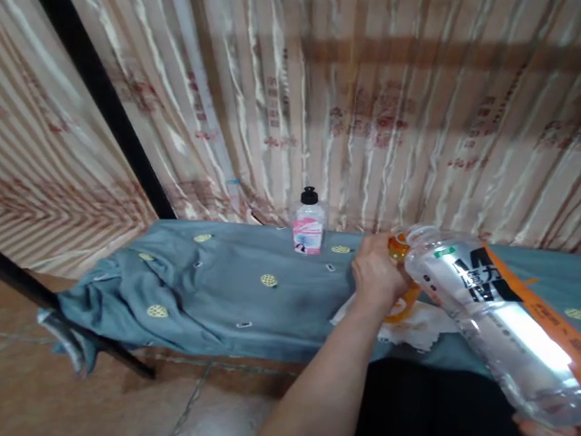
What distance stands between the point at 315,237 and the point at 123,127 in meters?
0.44

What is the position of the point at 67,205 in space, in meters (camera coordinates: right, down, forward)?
(-0.993, -0.071, 1.532)

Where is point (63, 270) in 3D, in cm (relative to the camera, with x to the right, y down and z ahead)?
(-86.2, 27.5, 129.0)

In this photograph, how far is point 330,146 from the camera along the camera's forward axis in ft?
3.11

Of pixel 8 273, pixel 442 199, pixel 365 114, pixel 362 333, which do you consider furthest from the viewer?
pixel 442 199

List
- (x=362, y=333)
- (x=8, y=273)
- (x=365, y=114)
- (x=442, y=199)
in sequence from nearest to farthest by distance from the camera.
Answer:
1. (x=362, y=333)
2. (x=8, y=273)
3. (x=365, y=114)
4. (x=442, y=199)

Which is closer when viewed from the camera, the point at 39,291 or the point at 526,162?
the point at 39,291

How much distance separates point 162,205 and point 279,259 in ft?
1.15

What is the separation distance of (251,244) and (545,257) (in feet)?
2.10

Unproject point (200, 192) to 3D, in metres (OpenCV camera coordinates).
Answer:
(-0.357, -0.136, 1.318)

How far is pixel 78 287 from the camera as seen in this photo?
23.36 inches

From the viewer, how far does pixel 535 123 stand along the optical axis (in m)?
0.77

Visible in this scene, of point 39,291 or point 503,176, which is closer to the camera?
point 39,291

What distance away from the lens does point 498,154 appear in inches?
33.41

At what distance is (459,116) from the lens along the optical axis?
2.536 ft

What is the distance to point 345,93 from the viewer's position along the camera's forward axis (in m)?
0.82

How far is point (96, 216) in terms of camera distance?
1.57 meters

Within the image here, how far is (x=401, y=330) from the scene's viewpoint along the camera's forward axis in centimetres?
45.8

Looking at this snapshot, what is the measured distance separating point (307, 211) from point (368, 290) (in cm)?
26.4

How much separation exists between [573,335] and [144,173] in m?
0.75

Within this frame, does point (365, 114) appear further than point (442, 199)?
No

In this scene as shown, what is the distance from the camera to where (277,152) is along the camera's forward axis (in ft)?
3.27

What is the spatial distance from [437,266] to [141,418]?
0.89 meters
